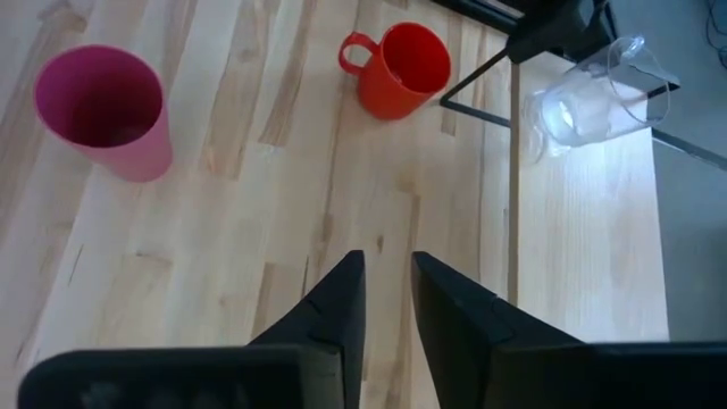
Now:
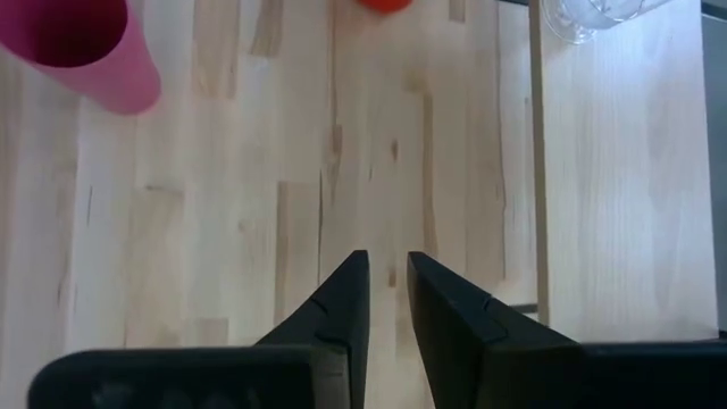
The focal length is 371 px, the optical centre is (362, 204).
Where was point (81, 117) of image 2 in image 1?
[89, 180]
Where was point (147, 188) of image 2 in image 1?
[137, 254]
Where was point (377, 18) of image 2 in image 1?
[378, 124]
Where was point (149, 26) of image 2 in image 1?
[172, 107]
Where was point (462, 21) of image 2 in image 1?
[453, 134]
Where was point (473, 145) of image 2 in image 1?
[453, 247]
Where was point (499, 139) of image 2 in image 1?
[478, 243]
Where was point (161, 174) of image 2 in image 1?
[154, 242]
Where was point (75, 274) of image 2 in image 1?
[42, 335]
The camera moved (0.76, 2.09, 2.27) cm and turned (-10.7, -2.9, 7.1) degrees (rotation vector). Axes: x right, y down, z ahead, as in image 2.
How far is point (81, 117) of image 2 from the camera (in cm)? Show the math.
Match in image 1: (89, 180)
Lens distortion: small
Corrected for the turn = (89, 180) rotated by (10.7, 2.9, -7.1) degrees = (107, 144)
Shift in y = 144 − 117 = 27 px
Pixels from centre = 144 − 204 = -60 px
Depth = (focal length × move down − pixels from centre × move ahead) ÷ shift = (371 × 2.09 − (-60) × 2.27) ÷ 27 = (775.39 − (-136.2)) ÷ 27 = 911.59 ÷ 27 = 33.8 cm
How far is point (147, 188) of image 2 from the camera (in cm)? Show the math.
Match in image 1: (137, 254)
Lens distortion: small
Corrected for the turn = (137, 254) rotated by (10.7, 2.9, -7.1) degrees = (168, 209)
Shift in x = 168 − 147 = 21 px
Pixels from centre = 168 − 362 = -194 px
Depth = (focal length × move right − pixels from centre × move ahead) ÷ shift = (371 × 0.76 − (-194) × 2.27) ÷ 21 = (281.96 − (-440.38)) ÷ 21 = 722.34 ÷ 21 = 34.4 cm
